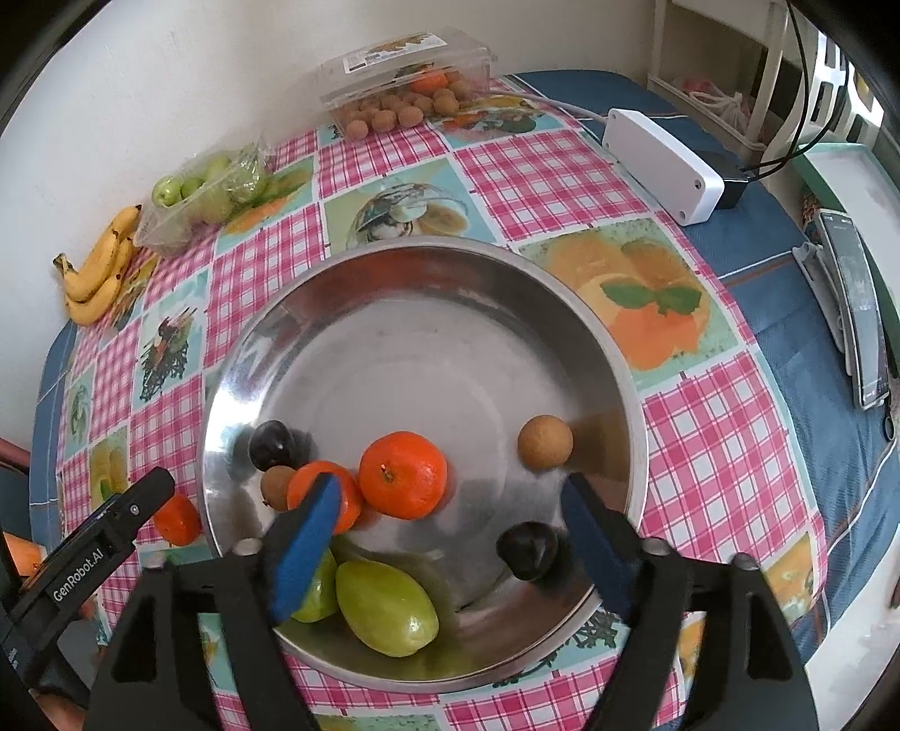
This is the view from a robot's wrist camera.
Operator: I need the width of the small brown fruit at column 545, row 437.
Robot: Something like 26 mm.
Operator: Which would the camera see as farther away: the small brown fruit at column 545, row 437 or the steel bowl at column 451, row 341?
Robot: The steel bowl sits farther back.
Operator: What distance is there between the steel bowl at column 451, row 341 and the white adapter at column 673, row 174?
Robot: I'd say 210 mm.
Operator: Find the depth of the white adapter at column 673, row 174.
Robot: I'd estimate 177 mm.
